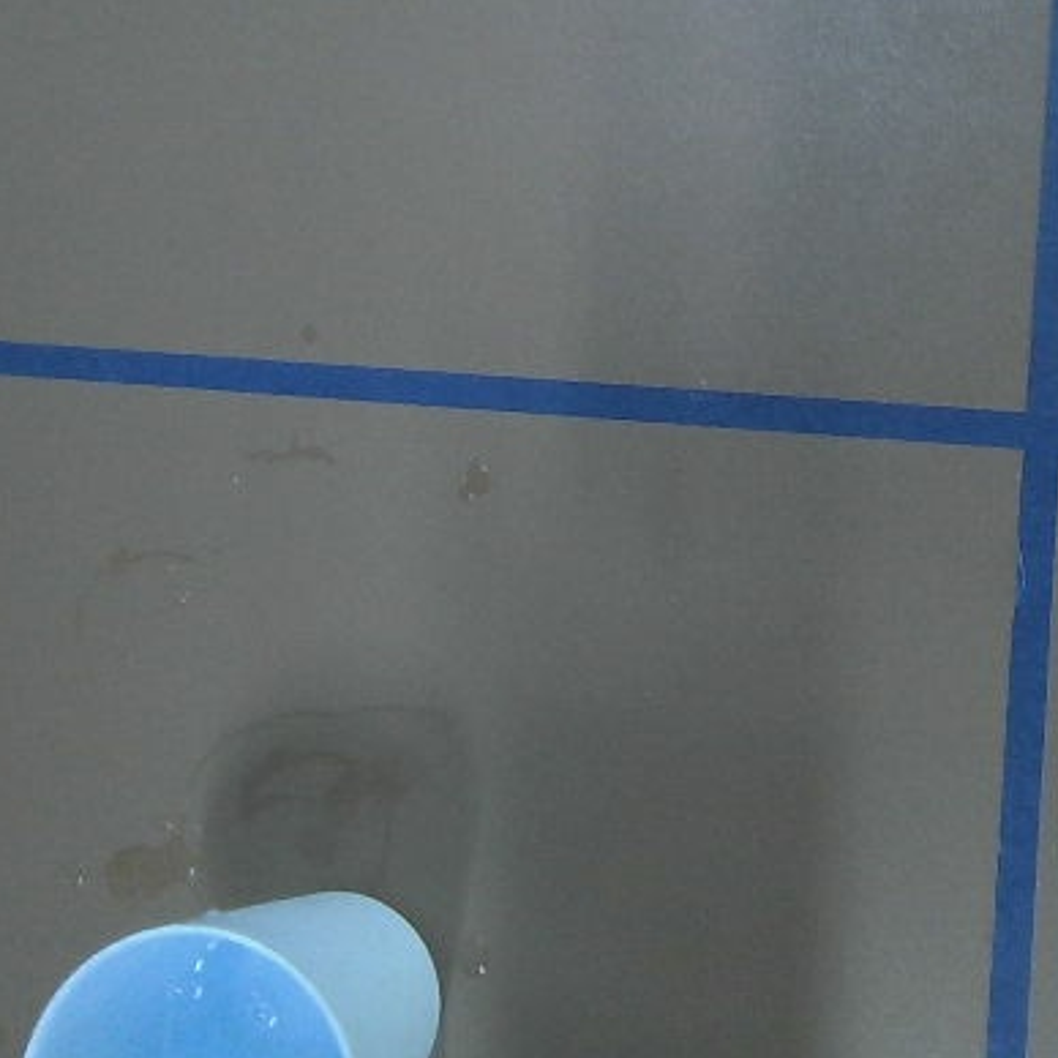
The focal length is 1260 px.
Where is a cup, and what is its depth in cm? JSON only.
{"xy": [361, 1007], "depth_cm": 27.4}
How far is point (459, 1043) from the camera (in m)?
0.34
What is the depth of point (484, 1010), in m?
0.34
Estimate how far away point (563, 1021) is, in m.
0.33
